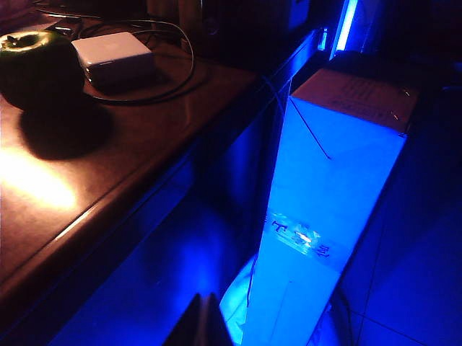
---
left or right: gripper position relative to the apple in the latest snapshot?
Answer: right
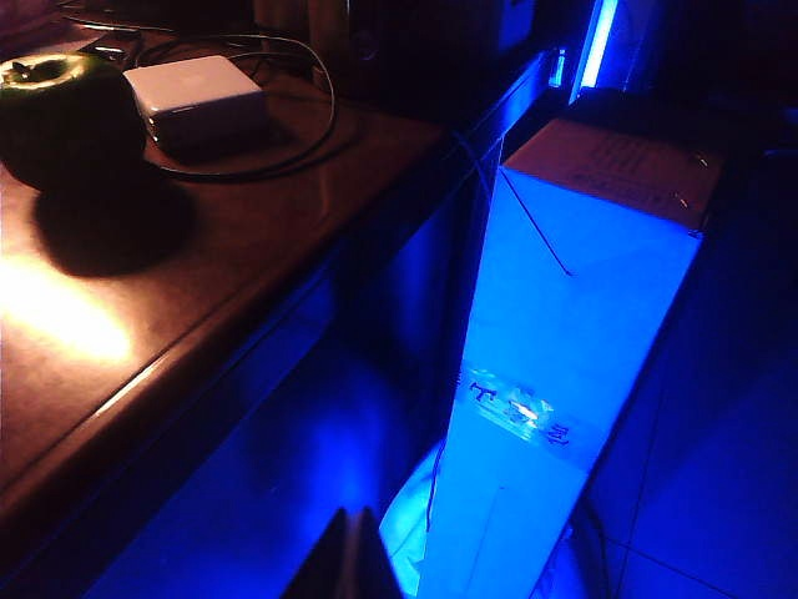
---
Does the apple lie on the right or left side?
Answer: left
